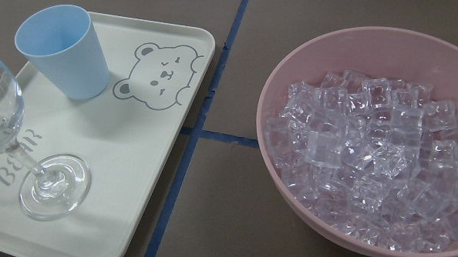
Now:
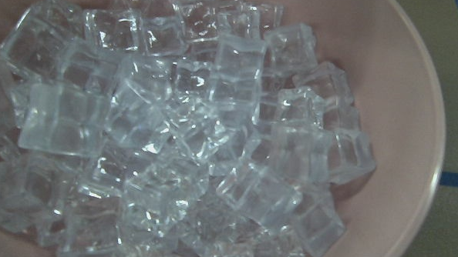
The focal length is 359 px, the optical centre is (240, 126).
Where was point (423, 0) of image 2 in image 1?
out of view
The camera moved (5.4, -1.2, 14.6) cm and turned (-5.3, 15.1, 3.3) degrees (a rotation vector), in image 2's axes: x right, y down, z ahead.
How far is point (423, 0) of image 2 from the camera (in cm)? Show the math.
Same point in image 1: out of view, so can't triangulate
Estimated depth ≈ 33.0 cm
